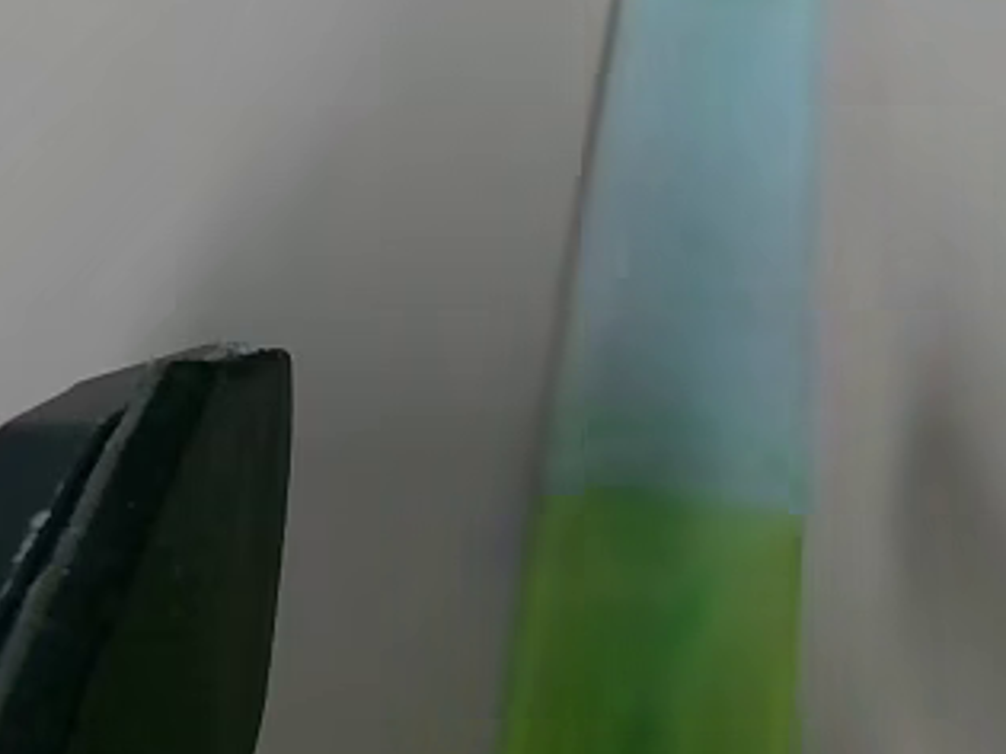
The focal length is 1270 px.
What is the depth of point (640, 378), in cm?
13.0
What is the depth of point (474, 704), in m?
0.11
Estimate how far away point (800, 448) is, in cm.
12.8
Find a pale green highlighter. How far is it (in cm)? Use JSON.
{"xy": [653, 691], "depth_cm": 11.2}
